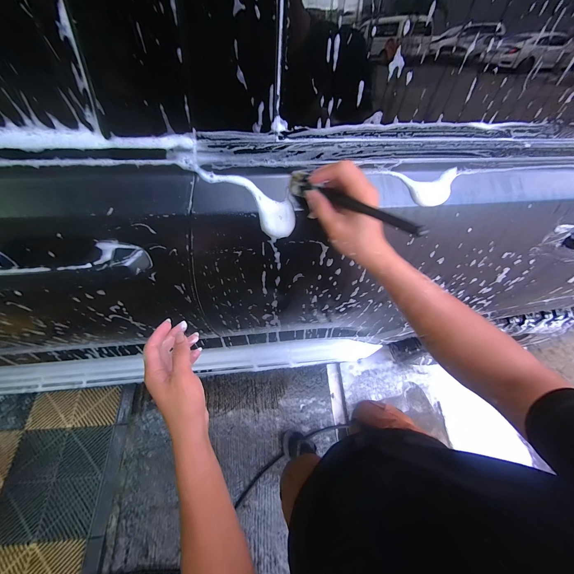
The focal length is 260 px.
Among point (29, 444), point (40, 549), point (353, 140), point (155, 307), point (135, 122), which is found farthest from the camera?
point (29, 444)

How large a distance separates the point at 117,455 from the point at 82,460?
0.504 feet

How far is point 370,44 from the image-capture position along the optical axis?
0.30m

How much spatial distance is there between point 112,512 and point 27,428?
0.58 meters

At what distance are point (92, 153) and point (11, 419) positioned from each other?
5.186ft

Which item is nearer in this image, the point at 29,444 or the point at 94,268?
the point at 94,268

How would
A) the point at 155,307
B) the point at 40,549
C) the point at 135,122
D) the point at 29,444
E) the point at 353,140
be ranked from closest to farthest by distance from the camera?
the point at 135,122 < the point at 353,140 < the point at 155,307 < the point at 40,549 < the point at 29,444

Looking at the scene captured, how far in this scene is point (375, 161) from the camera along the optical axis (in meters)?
0.39

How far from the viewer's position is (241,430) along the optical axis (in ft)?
4.26

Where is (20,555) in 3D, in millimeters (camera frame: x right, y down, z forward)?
(-1071, 1079, 1025)

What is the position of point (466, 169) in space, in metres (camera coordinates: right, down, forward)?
(0.299, -0.195, 0.425)

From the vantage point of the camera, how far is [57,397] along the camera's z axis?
4.126 ft

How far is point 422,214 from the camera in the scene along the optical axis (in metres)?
0.43

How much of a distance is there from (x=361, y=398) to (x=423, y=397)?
373mm

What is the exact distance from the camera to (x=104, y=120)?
0.32 meters

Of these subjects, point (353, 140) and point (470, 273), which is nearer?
point (353, 140)

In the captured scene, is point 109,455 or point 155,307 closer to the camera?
point 155,307

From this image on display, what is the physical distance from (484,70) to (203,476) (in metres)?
0.63

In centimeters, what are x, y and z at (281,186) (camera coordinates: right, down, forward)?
(-0.9, -17.0, 43.1)

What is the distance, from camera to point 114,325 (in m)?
0.60

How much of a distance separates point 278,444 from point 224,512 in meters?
1.10

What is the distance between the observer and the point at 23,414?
4.060ft

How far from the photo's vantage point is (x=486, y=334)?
32.2 centimetres
